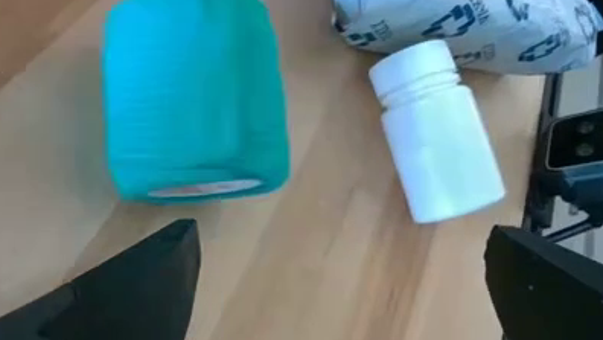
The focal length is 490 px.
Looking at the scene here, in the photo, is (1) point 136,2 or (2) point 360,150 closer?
(1) point 136,2

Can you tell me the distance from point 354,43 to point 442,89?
42mm

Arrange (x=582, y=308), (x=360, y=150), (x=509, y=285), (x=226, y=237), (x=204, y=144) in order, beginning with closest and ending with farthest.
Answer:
(x=582, y=308) → (x=509, y=285) → (x=204, y=144) → (x=226, y=237) → (x=360, y=150)

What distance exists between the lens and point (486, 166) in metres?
0.20

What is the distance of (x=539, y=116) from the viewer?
336mm

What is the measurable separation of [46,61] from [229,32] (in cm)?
5.8

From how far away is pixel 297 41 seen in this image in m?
0.21

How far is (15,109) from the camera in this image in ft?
0.44

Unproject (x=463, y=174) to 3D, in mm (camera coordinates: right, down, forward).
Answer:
(66, 2, 201)

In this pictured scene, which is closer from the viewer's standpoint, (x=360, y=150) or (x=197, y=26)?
(x=197, y=26)

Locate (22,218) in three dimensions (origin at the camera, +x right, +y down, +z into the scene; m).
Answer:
(-0.075, 0.013, 0.131)

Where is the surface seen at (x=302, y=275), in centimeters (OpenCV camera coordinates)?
(0.0, 3.9, 18.4)

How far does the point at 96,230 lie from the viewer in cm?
14.2

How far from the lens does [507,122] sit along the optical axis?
30.6cm

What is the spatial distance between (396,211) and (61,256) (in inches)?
5.52

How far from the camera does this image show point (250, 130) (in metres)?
0.13

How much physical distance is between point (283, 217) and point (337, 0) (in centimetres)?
9.0

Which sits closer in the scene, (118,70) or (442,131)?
(118,70)

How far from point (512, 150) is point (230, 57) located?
0.756 ft

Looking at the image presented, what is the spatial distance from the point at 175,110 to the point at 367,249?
113 millimetres

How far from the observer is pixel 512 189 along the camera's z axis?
0.959ft

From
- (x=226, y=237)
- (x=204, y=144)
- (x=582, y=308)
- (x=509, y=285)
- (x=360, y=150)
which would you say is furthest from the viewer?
(x=360, y=150)

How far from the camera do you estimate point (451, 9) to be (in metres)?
0.20
